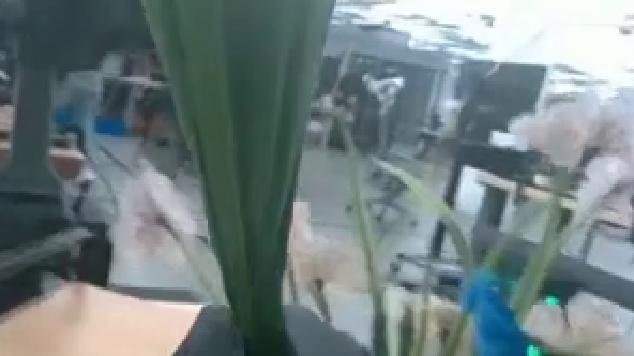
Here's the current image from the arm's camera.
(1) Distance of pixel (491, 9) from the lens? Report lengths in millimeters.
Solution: It's roughly 4528 mm from the lens.
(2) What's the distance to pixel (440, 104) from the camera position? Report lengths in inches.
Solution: About 181.4 in from the camera.
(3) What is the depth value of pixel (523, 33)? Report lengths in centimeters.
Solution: Depth: 445.2 cm.
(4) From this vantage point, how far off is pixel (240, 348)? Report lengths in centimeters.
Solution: About 8.8 cm from the camera.
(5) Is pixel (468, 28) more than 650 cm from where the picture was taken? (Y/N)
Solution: N
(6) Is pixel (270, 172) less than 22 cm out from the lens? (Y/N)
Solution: Y
